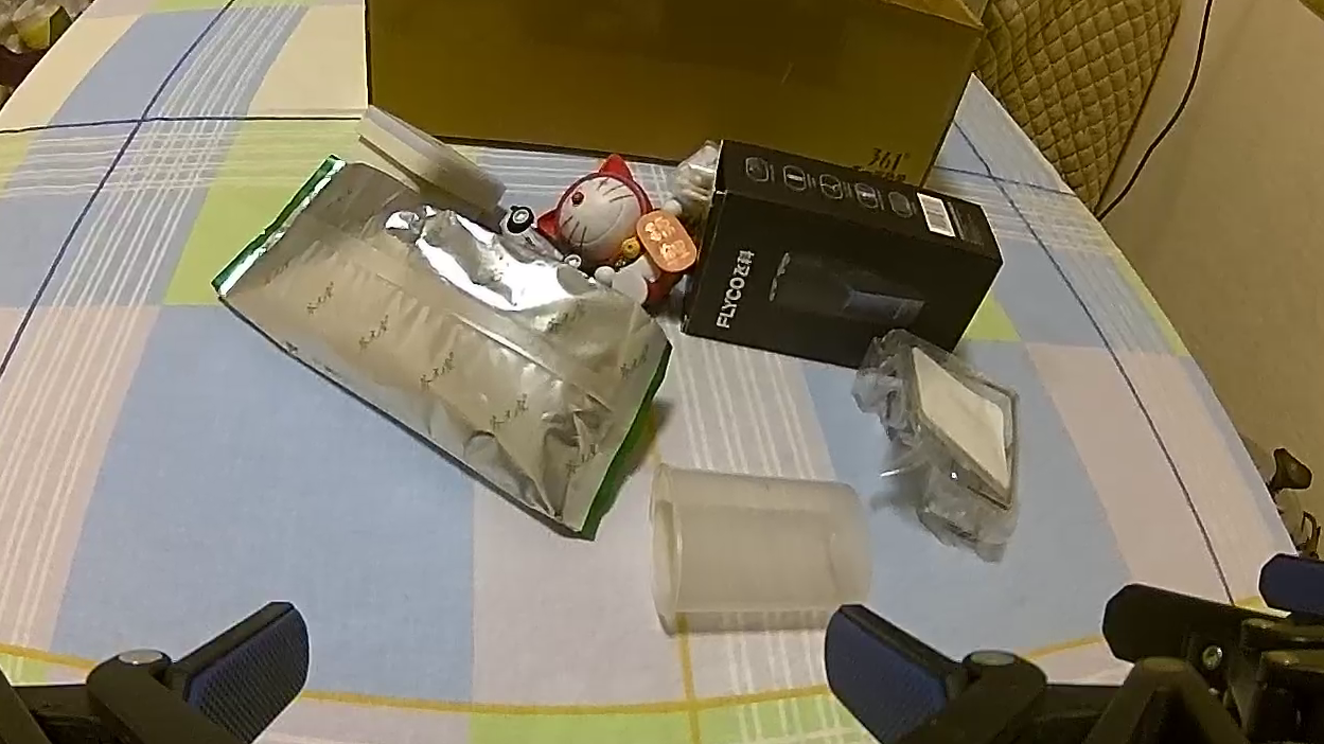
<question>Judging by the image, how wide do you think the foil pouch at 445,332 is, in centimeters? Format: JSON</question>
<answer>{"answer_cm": 8.4}</answer>
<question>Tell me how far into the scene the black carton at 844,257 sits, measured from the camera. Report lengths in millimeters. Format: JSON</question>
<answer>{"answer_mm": 304}</answer>
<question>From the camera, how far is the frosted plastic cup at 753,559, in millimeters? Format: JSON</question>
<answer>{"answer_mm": 256}</answer>
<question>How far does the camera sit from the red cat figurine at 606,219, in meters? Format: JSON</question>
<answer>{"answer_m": 0.339}</answer>
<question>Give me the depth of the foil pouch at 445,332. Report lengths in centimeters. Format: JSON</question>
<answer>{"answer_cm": 27.9}</answer>
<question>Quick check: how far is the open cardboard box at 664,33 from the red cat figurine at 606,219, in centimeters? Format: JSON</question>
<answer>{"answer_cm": 11.8}</answer>
